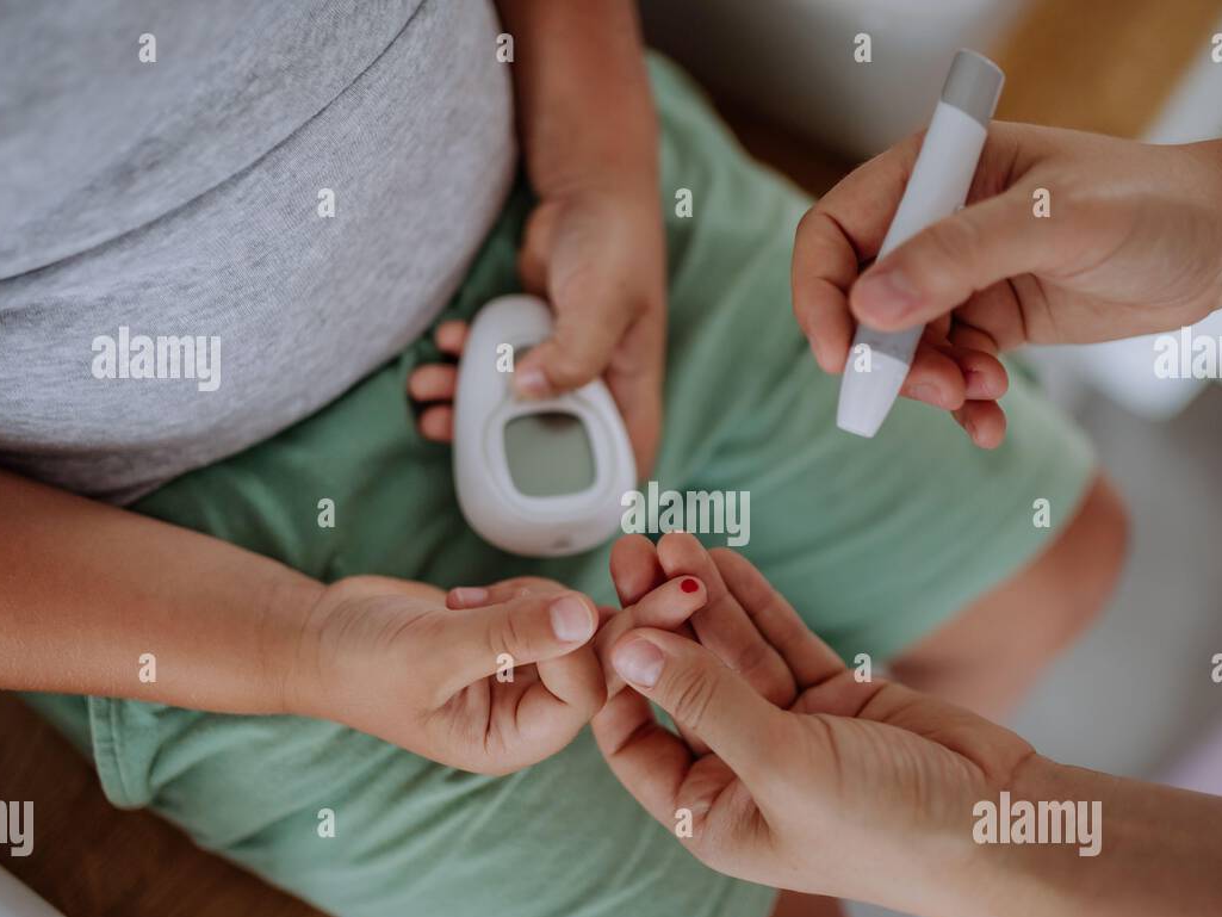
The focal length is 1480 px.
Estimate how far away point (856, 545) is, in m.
0.512
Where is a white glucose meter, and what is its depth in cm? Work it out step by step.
Position in the image: (535, 445)
Opposite edges: (485, 305), (572, 551)
Size in the image = √((572 - 485)² + (551 - 305)²) = 261 px
Real size ≈ 8.1 cm
Depth = focal length × real size / size in the image = 1480 × 8.1 / 261 = 45.9 cm
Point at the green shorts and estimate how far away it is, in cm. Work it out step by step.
Position in the image: (568, 813)
Opposite edges: (289, 891), (1017, 379)
Size in the image = √((1017 - 289)² + (891 - 379)²) = 890 px
Real size ≈ 27.5 cm
Depth = focal length × real size / size in the image = 1480 × 27.5 / 890 = 45.7 cm
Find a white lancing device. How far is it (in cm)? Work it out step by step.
Position in the image: (913, 217)
Opposite edges: (855, 434), (981, 56)
Size in the image = √((981 - 855)² + (434 - 56)²) = 398 px
Real size ≈ 9.8 cm
Depth = focal length × real size / size in the image = 1480 × 9.8 / 398 = 36.4 cm
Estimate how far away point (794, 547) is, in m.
0.518
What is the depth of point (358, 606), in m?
0.409
